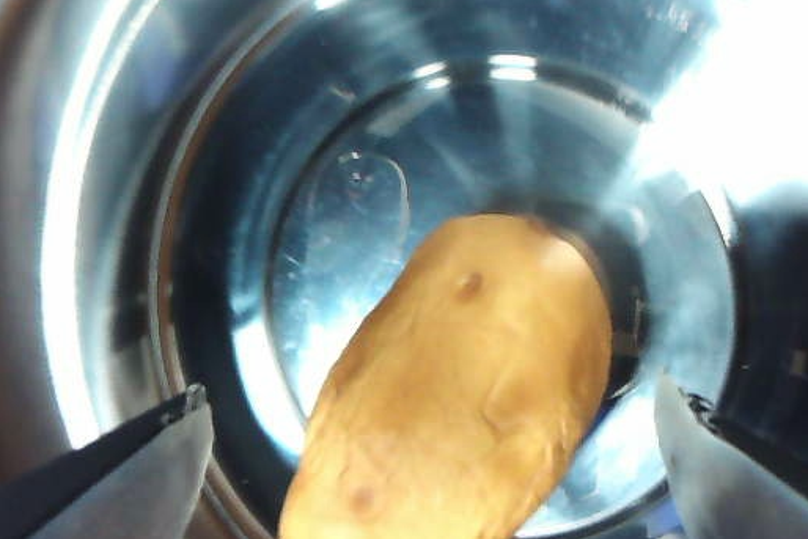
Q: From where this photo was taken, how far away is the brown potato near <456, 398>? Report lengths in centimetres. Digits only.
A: 13.3
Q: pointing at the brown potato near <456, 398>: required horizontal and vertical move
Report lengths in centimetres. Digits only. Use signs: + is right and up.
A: [+0.4, +0.2]
